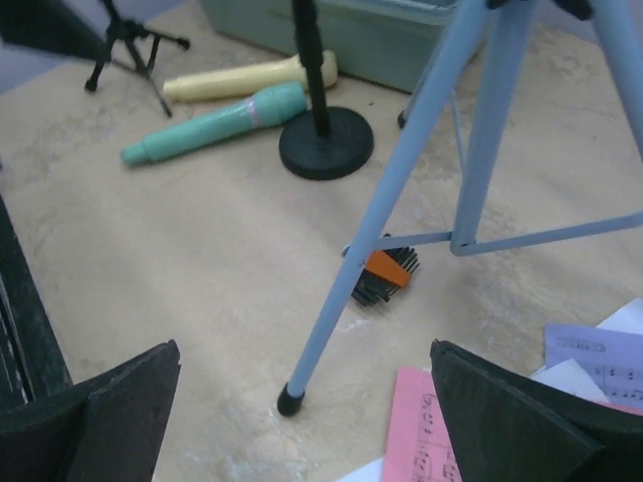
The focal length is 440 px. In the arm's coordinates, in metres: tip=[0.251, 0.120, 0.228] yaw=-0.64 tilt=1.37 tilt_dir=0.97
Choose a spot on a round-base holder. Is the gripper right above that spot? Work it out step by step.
Round-base holder: pixel (319, 158)
Where the gripper would land: (357, 467)
Gap right in the image ≈ -0.016 m
Gap up in the image ≈ 0.305 m
Image right, in the arm's axes = (cos(yaw), sin(yaw)) = (cos(-0.64), sin(-0.64)) = (0.802, -0.597)
Image up, in the arm's axes = (-sin(yaw), cos(yaw)) = (0.597, 0.802)
Move = gap right * image right + gap up * image up = -0.016 * (0.802, -0.597) + 0.305 * (0.597, 0.802) = (0.169, 0.254) m
Target = tip + move = (0.251, 0.120) + (0.169, 0.254) = (0.420, 0.374) m
Distance to move = sqrt(0.169^2 + 0.254^2) = 0.305 m
Lined up (within 0.02 m)? 0.305 >= 0.02, so no
